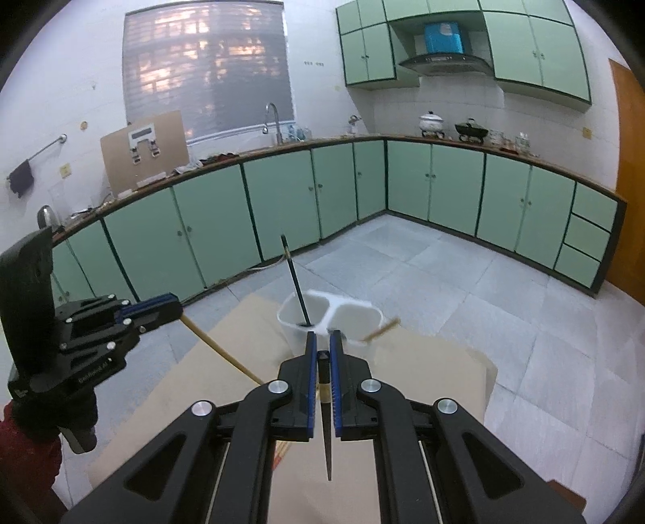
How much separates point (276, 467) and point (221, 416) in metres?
0.304

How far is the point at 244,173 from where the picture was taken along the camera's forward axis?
1.337 metres

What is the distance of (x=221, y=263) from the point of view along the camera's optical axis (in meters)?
1.483

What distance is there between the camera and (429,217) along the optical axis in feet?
6.647

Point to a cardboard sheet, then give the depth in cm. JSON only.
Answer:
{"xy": [435, 375], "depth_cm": 37.1}

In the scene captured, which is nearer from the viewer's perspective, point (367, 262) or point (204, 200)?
point (204, 200)

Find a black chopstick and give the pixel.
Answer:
[327,435]

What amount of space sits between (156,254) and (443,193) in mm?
2119

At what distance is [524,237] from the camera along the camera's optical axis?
136.8 centimetres

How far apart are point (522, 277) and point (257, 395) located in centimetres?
188.2

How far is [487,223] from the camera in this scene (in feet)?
5.226

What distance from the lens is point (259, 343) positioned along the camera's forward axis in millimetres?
478

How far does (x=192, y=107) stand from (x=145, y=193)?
2.896 ft

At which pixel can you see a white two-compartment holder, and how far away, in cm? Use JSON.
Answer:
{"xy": [294, 327], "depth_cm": 34.2}

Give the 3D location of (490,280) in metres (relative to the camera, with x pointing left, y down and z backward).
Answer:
(-1.090, 0.036, -1.345)

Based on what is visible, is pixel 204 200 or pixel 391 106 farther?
pixel 391 106

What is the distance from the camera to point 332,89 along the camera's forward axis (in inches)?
78.27

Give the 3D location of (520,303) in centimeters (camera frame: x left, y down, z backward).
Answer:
(-117.9, 17.3, -112.4)

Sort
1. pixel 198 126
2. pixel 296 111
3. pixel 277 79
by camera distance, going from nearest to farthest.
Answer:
pixel 198 126
pixel 277 79
pixel 296 111

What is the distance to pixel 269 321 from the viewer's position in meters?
0.531
